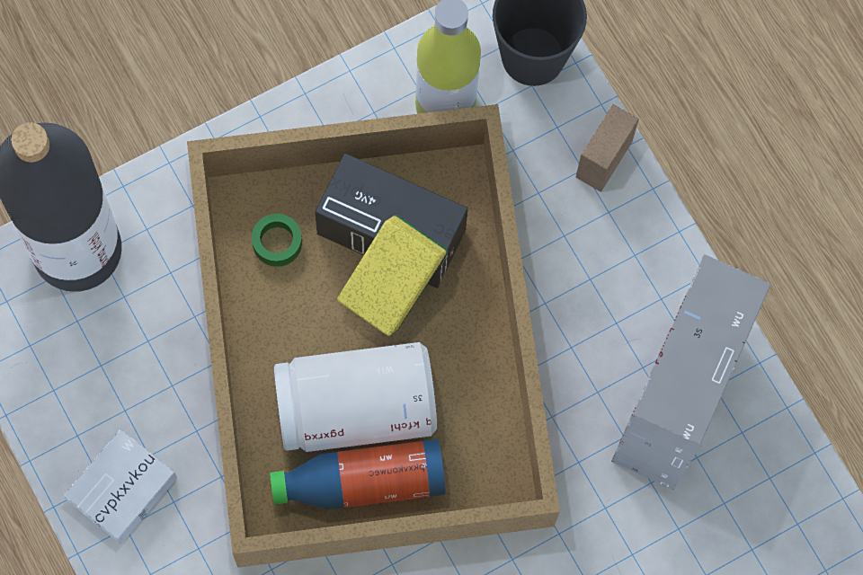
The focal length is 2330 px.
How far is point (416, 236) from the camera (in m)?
2.161
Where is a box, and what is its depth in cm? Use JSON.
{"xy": [378, 200], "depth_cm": 220.2}
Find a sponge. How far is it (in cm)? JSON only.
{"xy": [392, 274], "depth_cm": 216.5}
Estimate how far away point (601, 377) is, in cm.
223.5
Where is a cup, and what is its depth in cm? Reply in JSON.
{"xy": [538, 36], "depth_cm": 232.8}
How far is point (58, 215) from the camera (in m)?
2.030
